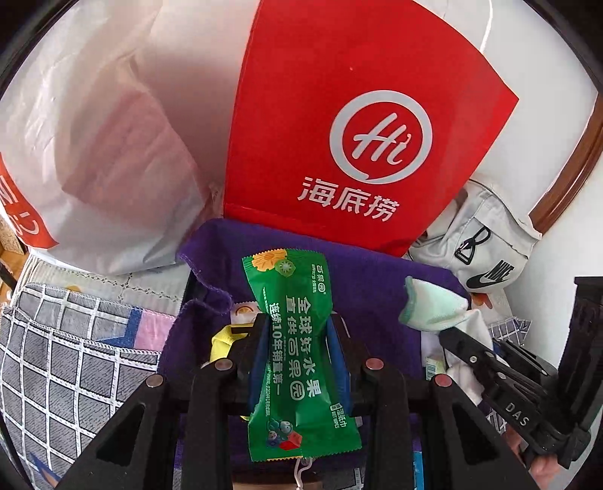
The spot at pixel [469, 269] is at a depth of 0.28 metres.
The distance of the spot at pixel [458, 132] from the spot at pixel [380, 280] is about 0.18 metres.
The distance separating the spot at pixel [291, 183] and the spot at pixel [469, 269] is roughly 0.29 metres.
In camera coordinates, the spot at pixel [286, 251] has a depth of 0.14 metres.
